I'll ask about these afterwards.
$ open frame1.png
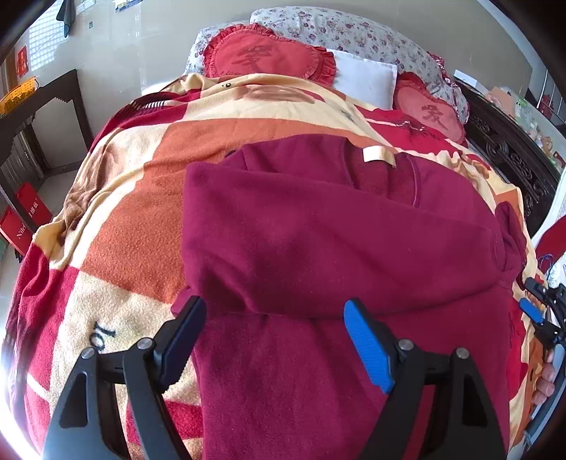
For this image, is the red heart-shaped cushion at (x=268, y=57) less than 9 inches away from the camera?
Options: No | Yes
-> No
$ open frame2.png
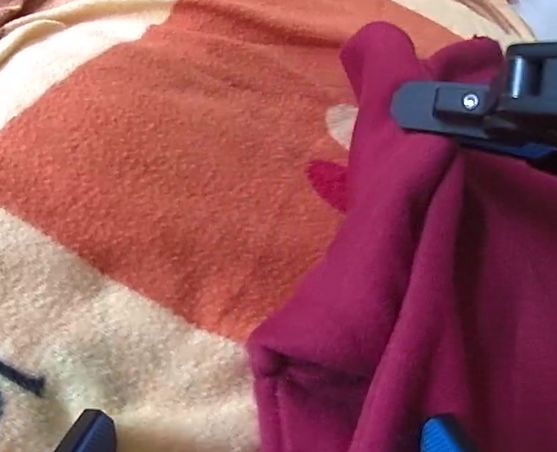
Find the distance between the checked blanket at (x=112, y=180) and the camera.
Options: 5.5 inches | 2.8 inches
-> 5.5 inches
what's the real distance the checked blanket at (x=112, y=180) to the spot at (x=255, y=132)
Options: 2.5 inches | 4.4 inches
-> 2.5 inches
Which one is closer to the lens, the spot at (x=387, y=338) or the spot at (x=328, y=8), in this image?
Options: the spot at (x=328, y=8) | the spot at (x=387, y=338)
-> the spot at (x=387, y=338)
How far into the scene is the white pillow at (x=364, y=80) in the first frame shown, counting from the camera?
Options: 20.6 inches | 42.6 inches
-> 20.6 inches
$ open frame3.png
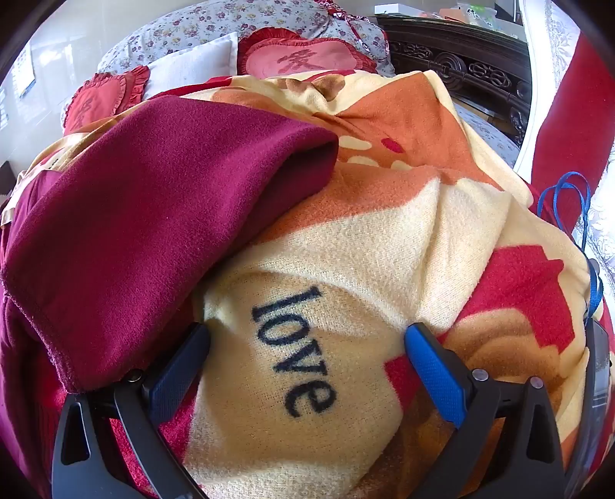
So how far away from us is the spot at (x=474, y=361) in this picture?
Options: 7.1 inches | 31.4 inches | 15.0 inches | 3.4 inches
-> 3.4 inches
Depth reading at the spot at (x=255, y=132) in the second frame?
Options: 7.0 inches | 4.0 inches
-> 7.0 inches
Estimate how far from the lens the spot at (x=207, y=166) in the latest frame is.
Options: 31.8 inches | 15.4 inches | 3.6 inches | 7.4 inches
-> 3.6 inches
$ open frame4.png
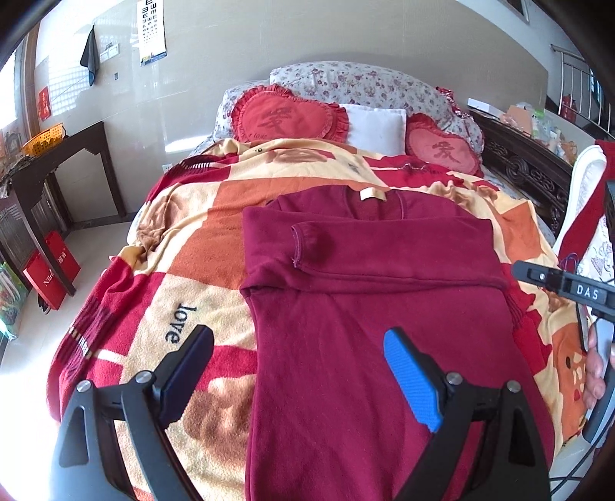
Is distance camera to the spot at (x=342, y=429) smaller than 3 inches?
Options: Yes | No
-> No
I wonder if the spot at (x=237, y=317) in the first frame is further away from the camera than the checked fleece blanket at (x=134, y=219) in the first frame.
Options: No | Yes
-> No
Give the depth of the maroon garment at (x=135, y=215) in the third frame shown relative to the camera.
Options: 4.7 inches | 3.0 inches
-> 3.0 inches
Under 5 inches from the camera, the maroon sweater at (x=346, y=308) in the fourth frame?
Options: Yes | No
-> No
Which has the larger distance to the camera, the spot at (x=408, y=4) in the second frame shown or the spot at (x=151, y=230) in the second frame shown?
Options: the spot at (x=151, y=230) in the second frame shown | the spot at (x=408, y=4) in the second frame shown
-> the spot at (x=408, y=4) in the second frame shown
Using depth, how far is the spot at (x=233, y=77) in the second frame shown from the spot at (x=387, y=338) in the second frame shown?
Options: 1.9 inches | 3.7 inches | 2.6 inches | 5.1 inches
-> 5.1 inches
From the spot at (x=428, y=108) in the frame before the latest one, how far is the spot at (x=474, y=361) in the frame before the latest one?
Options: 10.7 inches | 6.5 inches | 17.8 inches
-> 10.7 inches
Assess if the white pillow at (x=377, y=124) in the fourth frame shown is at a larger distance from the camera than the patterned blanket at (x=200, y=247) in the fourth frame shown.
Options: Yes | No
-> Yes
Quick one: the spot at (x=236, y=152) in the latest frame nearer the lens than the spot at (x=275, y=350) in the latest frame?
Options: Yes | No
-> No
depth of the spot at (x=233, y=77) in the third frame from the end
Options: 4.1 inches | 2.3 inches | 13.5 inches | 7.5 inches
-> 7.5 inches
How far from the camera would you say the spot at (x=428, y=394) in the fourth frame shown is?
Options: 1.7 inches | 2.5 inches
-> 2.5 inches
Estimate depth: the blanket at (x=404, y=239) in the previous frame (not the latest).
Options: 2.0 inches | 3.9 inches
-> 3.9 inches
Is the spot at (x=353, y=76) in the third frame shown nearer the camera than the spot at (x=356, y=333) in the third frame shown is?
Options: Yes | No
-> No
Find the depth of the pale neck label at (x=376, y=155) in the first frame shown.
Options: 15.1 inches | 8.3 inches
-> 8.3 inches
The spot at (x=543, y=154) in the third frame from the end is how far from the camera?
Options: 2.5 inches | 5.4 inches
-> 5.4 inches
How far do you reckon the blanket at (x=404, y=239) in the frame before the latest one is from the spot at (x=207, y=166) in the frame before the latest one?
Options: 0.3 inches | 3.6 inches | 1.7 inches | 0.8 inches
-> 3.6 inches
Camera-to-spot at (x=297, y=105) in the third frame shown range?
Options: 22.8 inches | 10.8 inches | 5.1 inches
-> 10.8 inches
